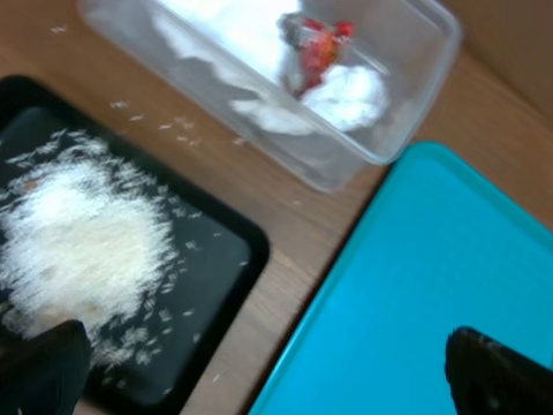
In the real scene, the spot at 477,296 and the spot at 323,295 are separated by 7.5 inches, point to point.
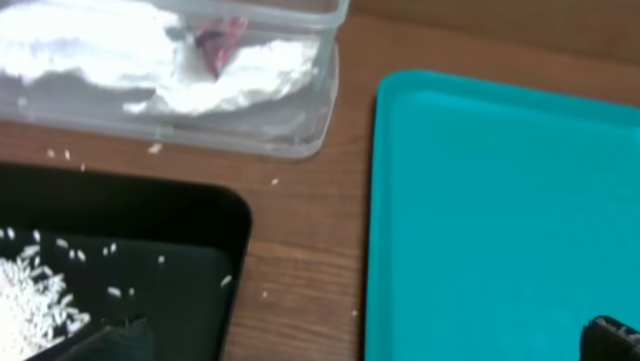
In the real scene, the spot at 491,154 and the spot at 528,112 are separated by 3.6 inches, point to point.
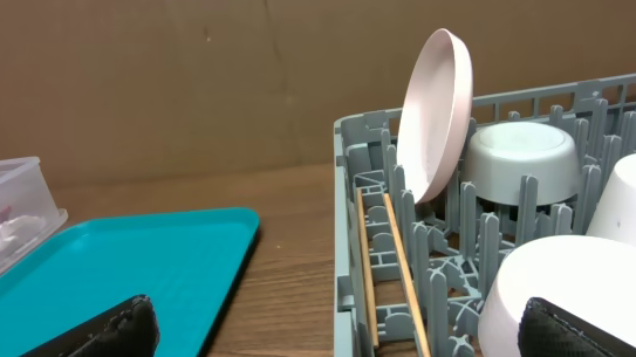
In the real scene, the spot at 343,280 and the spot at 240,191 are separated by 16.0 inches, point to point.
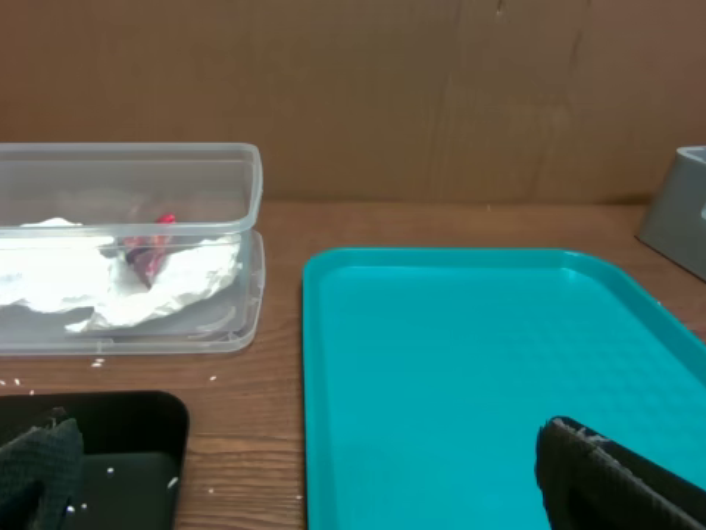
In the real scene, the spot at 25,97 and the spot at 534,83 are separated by 23.4 inches, point to point.
